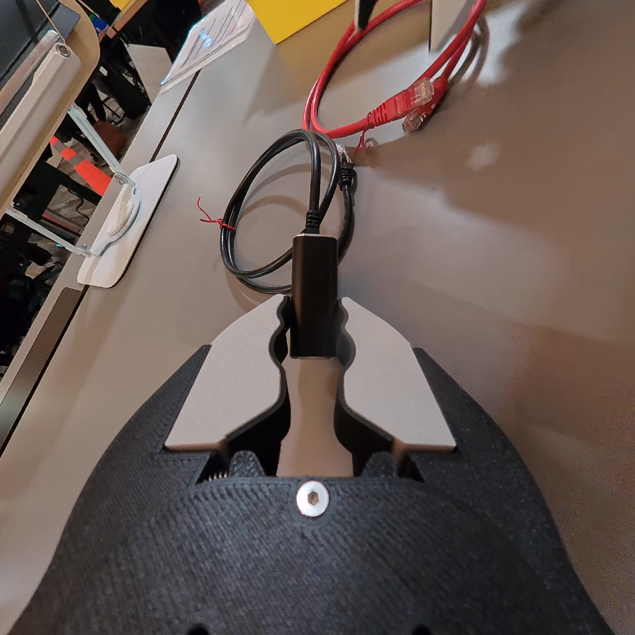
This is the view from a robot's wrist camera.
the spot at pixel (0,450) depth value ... 37.0 centimeters
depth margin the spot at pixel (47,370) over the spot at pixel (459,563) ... 34.1 centimeters
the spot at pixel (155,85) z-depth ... 209.0 centimeters
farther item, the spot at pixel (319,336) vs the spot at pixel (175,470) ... the spot at pixel (319,336)
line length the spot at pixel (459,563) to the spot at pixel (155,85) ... 305.4 centimeters
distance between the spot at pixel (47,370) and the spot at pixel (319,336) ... 47.7 centimeters
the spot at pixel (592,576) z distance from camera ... 8.9 centimeters
